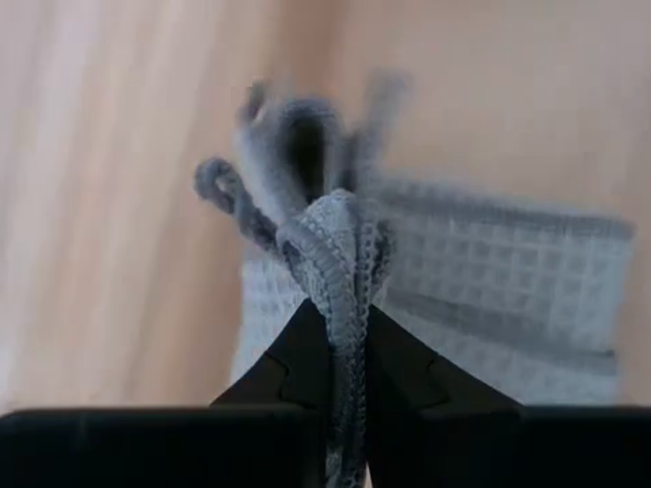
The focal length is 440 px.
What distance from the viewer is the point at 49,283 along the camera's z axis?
206mm

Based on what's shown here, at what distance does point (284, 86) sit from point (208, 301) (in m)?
0.097

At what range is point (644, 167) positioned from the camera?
157 millimetres

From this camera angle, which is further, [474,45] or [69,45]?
[69,45]

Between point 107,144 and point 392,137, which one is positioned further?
point 107,144

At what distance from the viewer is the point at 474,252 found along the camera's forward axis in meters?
0.168

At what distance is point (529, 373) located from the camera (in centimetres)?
16.6

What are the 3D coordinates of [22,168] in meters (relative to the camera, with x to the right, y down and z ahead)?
(-0.151, -0.037, 0.208)

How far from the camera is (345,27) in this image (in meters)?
0.176

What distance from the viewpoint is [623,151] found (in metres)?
0.158

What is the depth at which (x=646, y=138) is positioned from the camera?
157 millimetres

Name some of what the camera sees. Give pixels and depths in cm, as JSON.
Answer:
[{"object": "towel", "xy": [335, 258], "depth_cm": 9.5}]

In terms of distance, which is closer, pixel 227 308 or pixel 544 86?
pixel 544 86

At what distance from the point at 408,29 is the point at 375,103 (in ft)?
0.101

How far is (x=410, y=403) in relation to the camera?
0.061 m

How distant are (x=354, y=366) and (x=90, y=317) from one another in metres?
0.165

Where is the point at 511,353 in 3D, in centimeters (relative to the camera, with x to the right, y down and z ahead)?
(6.9, 4.1, 16.7)

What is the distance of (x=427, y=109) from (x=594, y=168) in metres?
0.062
